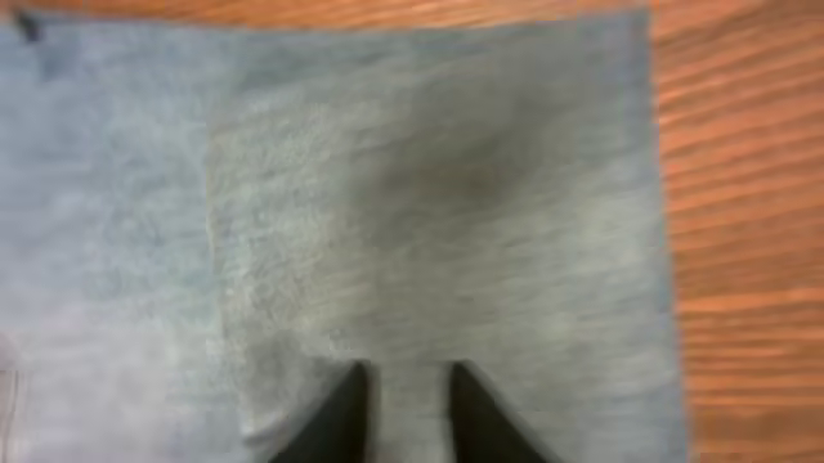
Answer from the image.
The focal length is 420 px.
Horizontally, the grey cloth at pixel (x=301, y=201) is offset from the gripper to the left.
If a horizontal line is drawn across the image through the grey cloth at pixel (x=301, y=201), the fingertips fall below it.
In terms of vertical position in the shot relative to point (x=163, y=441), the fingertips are further up.
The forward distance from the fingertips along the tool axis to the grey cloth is 4.4 inches.
